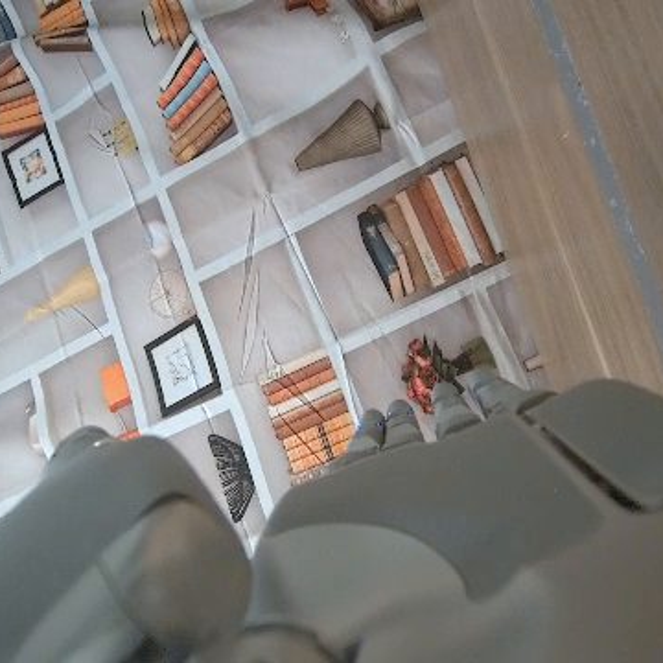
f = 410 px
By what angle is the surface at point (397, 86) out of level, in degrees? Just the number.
89
